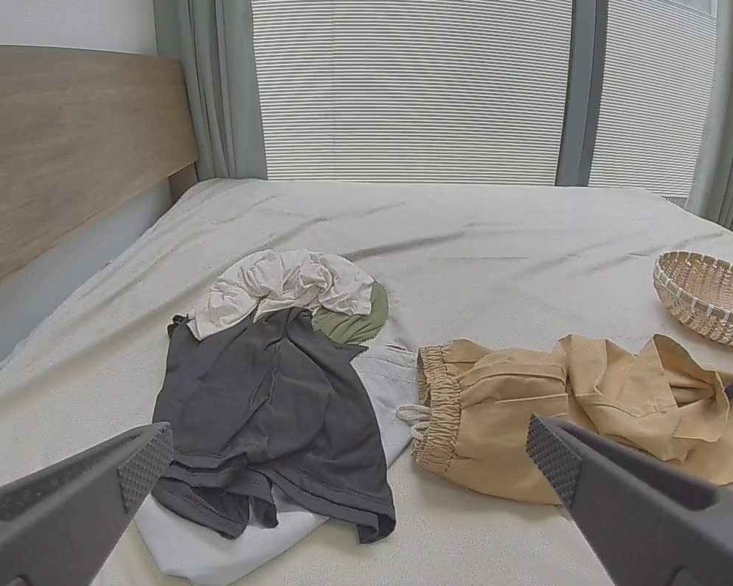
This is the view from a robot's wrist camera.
**Question:** Say the depth of point [674, 391]. (Unit: centimetres)
**Answer:** 43.5

**Question:** Please tell me the depth of point [188, 243] as seen from the camera. (Unit: centimetres)
**Answer:** 84.7

**Question:** How far does the camera sit from point [76, 425] in centimetres?
**Answer:** 38.0

**Question:** how much farther is point [489, 133] compared to point [78, 355]
(Unit: centimetres)
**Answer:** 100.7

